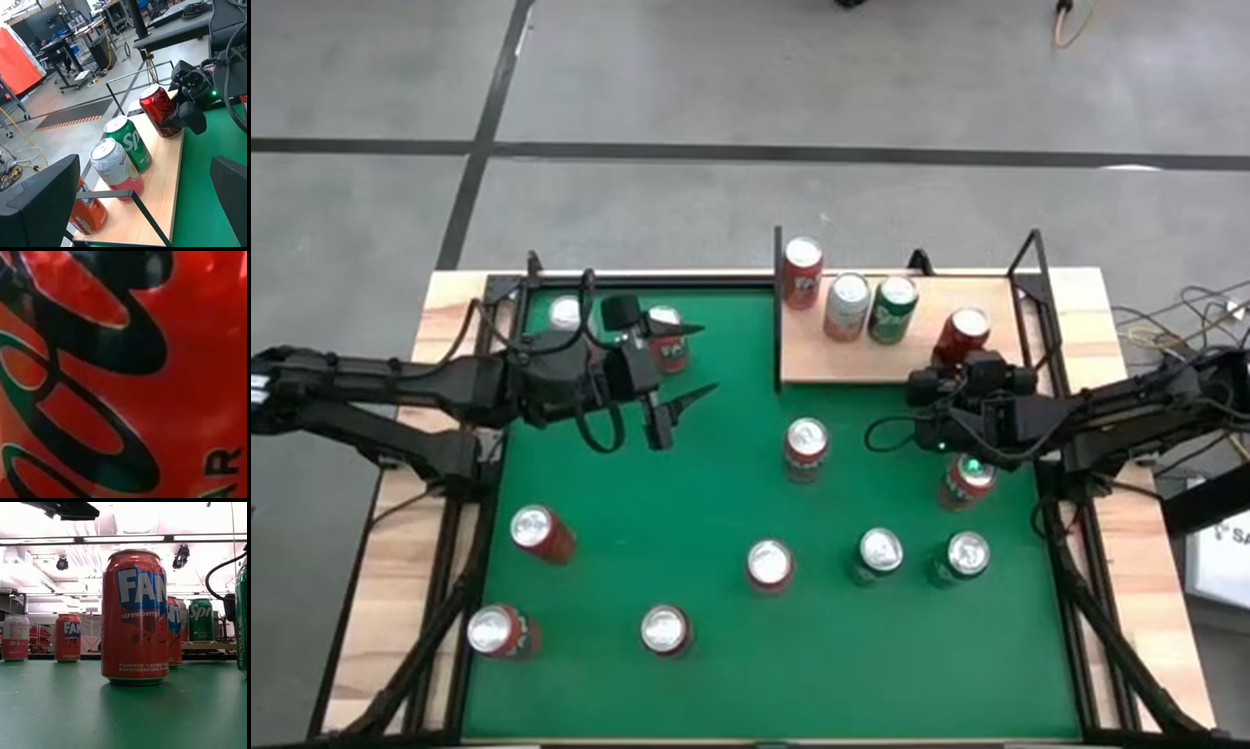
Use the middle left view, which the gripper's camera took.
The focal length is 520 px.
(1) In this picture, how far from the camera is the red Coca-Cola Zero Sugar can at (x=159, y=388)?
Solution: 0.056 meters
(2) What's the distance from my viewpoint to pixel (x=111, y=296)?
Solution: 0.053 meters
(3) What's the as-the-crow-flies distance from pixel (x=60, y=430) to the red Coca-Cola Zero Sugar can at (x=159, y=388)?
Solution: 0.013 meters
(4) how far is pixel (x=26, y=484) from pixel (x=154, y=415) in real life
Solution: 0.020 meters
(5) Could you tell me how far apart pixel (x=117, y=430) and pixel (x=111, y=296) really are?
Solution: 0.015 meters
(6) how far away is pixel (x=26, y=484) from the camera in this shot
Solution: 0.066 meters
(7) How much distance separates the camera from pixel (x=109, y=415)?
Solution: 0.058 meters
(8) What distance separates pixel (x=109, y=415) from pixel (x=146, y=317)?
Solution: 0.012 meters
